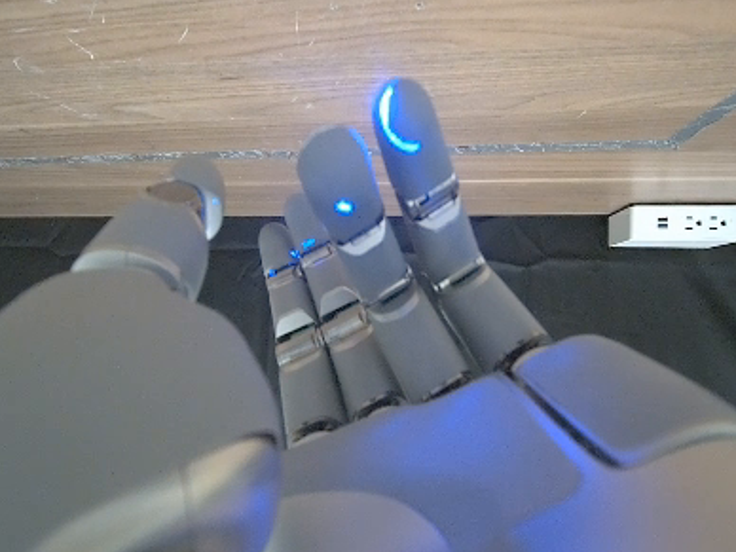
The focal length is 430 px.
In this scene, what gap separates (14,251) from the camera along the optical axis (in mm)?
751

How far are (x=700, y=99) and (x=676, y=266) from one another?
39.0 cm

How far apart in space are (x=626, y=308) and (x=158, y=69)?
63.5 cm

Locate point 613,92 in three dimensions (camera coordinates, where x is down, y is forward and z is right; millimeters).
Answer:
(-115, 301, 170)

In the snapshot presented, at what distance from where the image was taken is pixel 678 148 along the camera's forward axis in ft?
1.287

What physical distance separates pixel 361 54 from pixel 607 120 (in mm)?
206

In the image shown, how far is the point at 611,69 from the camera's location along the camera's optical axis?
10.80 inches

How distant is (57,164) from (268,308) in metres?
0.320

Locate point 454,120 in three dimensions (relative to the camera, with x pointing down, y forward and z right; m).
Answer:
(-0.113, 0.348, 0.069)

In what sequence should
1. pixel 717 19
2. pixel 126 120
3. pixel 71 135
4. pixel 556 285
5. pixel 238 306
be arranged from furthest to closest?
pixel 238 306, pixel 556 285, pixel 71 135, pixel 126 120, pixel 717 19

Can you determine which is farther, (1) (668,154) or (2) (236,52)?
(1) (668,154)

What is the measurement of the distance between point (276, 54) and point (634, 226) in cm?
51.2

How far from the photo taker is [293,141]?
39.9 cm

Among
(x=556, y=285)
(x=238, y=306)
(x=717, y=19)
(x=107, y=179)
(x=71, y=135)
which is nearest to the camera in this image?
(x=717, y=19)

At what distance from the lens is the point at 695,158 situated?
1.342 ft

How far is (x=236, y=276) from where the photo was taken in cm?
69.7

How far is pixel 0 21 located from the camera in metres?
0.248

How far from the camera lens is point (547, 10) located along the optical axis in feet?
0.742

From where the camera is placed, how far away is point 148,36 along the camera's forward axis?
25.8 cm

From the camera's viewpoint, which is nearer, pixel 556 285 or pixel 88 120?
pixel 88 120

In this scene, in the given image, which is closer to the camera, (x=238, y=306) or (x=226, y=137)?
(x=226, y=137)

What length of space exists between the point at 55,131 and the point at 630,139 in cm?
50.8

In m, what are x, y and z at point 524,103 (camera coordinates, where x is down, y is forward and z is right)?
(-0.114, 0.318, 0.114)
